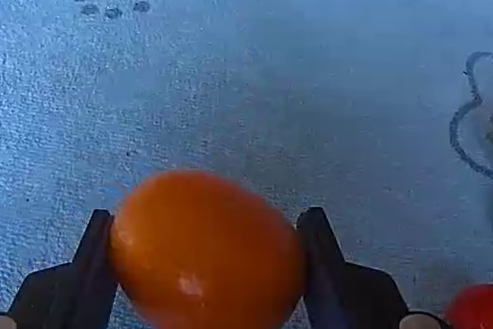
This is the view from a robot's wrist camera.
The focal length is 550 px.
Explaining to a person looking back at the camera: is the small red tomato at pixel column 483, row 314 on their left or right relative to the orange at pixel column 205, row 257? left
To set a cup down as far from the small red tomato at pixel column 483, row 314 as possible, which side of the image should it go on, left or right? left
